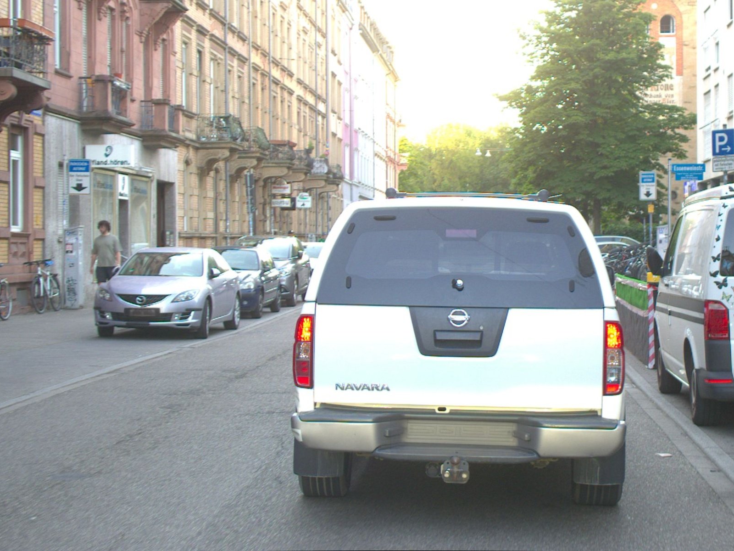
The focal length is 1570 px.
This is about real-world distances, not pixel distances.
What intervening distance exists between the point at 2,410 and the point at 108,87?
2365cm

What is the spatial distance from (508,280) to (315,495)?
1.73 m

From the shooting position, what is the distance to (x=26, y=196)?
31.0 meters

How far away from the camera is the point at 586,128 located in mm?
59962

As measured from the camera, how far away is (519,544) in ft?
26.3

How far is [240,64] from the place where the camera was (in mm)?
54343

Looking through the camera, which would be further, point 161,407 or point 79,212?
point 79,212

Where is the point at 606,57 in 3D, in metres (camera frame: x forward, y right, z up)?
(61.25, 9.37, 8.44)

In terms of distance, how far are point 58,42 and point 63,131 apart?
3.64 metres

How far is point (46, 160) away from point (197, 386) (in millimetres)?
16860

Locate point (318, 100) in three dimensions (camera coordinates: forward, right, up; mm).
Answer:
(76061, -2351, 8389)

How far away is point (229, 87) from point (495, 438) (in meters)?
45.7

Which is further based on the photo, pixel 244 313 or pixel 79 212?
pixel 79 212

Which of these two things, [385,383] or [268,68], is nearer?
[385,383]

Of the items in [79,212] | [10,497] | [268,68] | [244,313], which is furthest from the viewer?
[268,68]

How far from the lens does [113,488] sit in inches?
381

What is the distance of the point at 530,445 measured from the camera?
782 cm

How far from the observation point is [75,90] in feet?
112

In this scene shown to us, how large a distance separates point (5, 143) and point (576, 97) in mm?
34932

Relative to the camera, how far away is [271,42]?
6157 centimetres

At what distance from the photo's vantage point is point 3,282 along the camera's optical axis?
2769cm

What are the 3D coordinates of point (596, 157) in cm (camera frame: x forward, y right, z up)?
(6387, 936, 477)

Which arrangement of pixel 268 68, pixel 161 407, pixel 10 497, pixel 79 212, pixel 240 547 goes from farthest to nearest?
pixel 268 68 > pixel 79 212 > pixel 161 407 > pixel 10 497 > pixel 240 547
